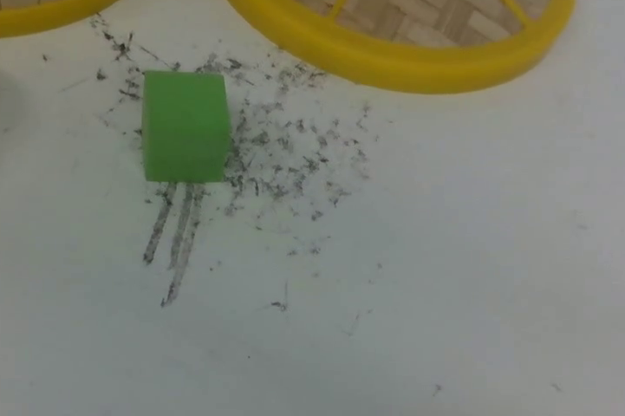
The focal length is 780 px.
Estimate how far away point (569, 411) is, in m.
0.33
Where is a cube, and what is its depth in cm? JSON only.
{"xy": [185, 126], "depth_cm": 32.8}
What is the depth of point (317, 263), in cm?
34.4
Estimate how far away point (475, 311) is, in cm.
34.5
